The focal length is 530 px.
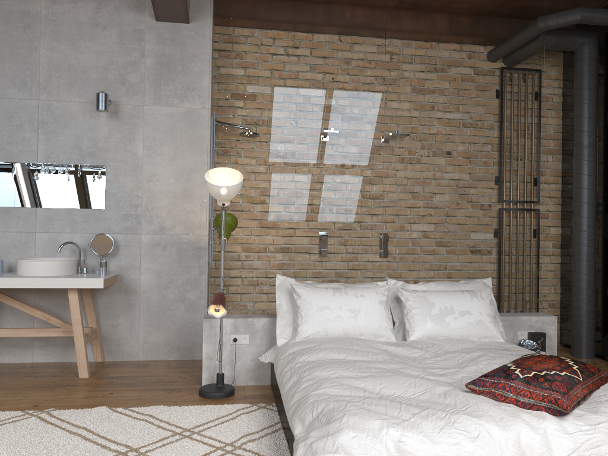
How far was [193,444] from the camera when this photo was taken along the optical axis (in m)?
2.77

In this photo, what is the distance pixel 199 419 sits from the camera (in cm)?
314

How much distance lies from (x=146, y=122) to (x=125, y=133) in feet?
0.68

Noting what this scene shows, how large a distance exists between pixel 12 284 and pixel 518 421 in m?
3.54

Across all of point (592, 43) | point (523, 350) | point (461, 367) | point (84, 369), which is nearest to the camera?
point (461, 367)

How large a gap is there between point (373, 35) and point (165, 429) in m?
3.29

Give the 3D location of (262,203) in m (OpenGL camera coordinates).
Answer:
(-0.33, 0.19, -4.13)

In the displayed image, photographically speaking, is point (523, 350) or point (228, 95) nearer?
point (523, 350)

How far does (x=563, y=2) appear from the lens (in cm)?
498

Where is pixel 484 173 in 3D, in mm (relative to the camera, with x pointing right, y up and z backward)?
(1508, 460, -4406)

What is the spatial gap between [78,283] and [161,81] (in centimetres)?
189

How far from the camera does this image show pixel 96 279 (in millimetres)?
4003

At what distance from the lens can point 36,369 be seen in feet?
14.0

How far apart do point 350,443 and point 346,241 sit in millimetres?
2365

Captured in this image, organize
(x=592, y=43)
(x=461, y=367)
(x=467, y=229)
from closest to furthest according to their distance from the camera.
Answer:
(x=461, y=367) → (x=467, y=229) → (x=592, y=43)

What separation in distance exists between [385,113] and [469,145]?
77cm

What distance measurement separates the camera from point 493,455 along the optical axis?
2.00 meters

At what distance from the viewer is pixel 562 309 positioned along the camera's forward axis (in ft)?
18.4

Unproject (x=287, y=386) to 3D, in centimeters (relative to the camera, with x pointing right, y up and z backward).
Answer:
(-9, -88, -290)

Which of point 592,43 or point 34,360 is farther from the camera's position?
point 592,43

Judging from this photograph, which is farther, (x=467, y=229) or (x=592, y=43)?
(x=592, y=43)

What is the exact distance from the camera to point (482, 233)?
4.40m

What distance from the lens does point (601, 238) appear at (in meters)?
5.05
